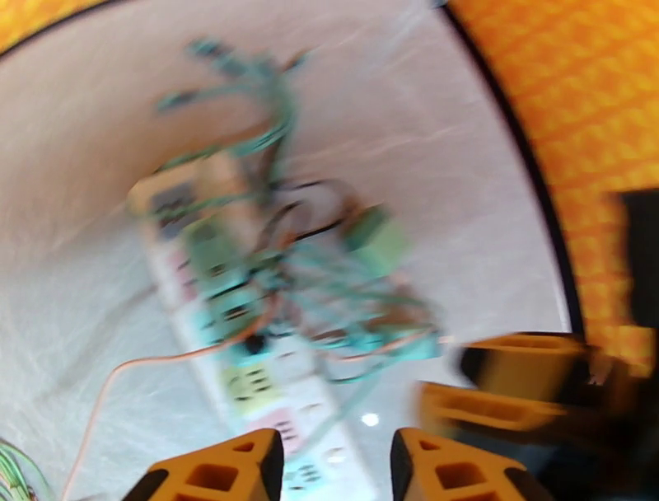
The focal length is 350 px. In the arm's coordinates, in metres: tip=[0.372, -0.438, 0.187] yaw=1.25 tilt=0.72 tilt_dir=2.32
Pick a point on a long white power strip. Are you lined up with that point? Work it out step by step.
Long white power strip: at (278, 392)
Where the gripper would land, going straight down: (250, 366)
Offset right in the image ≈ 0.018 m
Offset up in the image ≈ -0.019 m
Image right, in the arm's axes = (cos(yaw), sin(yaw)) = (cos(1.25), sin(1.25)) = (0.315, 0.949)
Image up, in the arm's axes = (-sin(yaw), cos(yaw)) = (-0.949, 0.315)
Move = offset right · image right + offset up · image up = 0.018 · (0.315, 0.949) + (-0.019) · (-0.949, 0.315) = (0.024, 0.011) m
Target = tip + move = (0.372, -0.438) + (0.024, 0.011) = (0.396, -0.427) m
Distance to move = √(0.024² + 0.011²) = 0.026 m
Lined up (within 0.02 m)? 0.026 ≥ 0.02, so no
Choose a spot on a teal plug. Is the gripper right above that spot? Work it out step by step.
Teal plug: at (374, 239)
Where the gripper would land, going straight down: (250, 366)
Offset right in the image ≈ 0.094 m
Offset up in the image ≈ 0.092 m
Image right, in the arm's axes = (cos(yaw), sin(yaw)) = (cos(1.25), sin(1.25)) = (0.315, 0.949)
Image up, in the arm's axes = (-sin(yaw), cos(yaw)) = (-0.949, 0.315)
Move = offset right · image right + offset up · image up = 0.094 · (0.315, 0.949) + 0.092 · (-0.949, 0.315) = (-0.058, 0.118) m
Target = tip + move = (0.372, -0.438) + (-0.058, 0.118) = (0.314, -0.320) m
Distance to move = √((-0.058)² + 0.118²) = 0.131 m
Lined up (within 0.02 m)? 0.131 ≥ 0.02, so no
